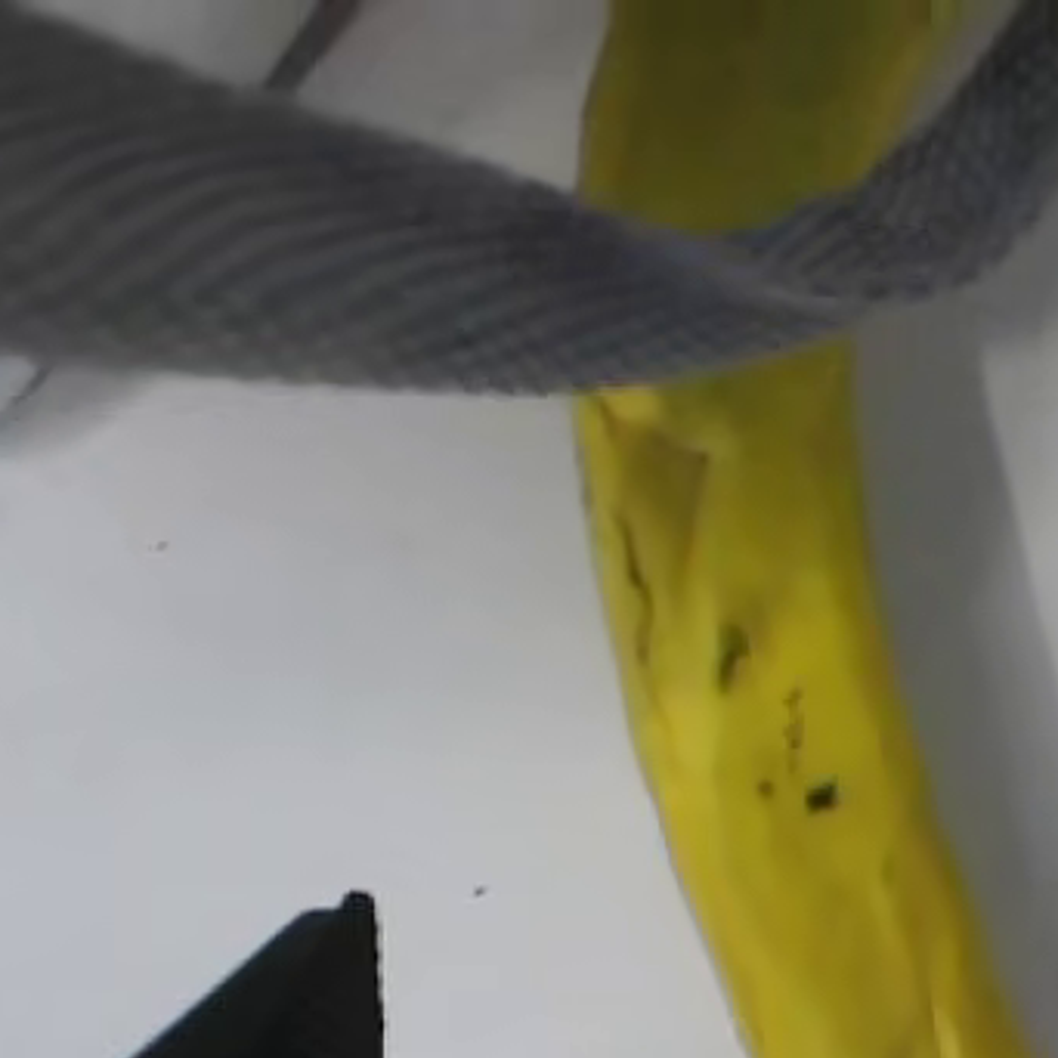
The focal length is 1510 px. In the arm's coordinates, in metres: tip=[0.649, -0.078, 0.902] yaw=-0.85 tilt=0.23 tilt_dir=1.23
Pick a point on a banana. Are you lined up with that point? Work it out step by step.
Banana: at (774, 713)
Where the gripper would land: (779, 813)
Error right in the picture ≈ -0.001 m
Error up in the picture ≈ 0.011 m
Picture right, in the arm's axes = (cos(yaw), sin(yaw)) = (cos(-0.85), sin(-0.85)) = (0.660, -0.751)
Picture up, in the arm's axes = (-sin(yaw), cos(yaw)) = (0.751, 0.660)
Move = error right * picture right + error up * picture up = -0.001 * (0.660, -0.751) + 0.011 * (0.751, 0.660) = (0.008, 0.008) m
Goal = tip + move = (0.649, -0.078) + (0.008, 0.008) = (0.657, -0.070) m
Length of the move = sqrt(0.008^2 + 0.008^2) = 0.011 m
Lined up (within 0.02 m)? 0.011 < 0.02, so yes
